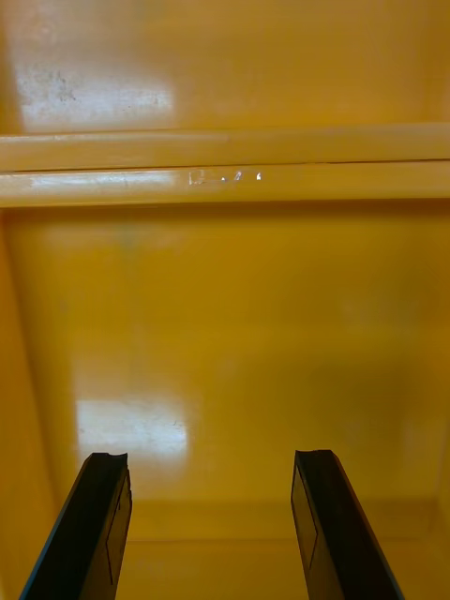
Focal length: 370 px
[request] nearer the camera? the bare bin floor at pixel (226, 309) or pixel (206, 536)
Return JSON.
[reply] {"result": "bare bin floor at pixel (226, 309)"}
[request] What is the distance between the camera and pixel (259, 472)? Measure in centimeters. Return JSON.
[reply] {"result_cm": 27.5}
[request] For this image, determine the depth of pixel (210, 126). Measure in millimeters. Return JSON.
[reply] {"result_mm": 214}
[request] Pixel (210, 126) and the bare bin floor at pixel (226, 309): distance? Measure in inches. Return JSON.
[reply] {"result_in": 4.4}
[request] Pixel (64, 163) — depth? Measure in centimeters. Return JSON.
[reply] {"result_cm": 16.2}
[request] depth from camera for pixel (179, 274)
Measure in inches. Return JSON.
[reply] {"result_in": 9.3}
